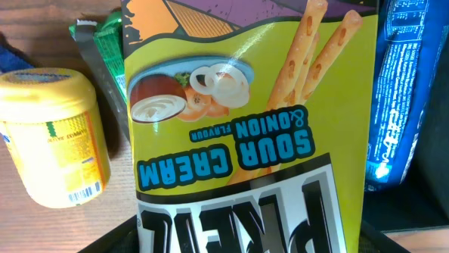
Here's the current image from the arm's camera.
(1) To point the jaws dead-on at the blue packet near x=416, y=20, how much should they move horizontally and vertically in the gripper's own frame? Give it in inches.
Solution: right by 4.1 in; up by 2.8 in
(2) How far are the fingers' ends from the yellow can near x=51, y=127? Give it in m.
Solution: around 0.136 m
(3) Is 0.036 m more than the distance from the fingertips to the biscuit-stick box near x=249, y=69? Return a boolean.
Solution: false
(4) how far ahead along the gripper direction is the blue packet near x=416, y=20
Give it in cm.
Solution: around 9.0 cm
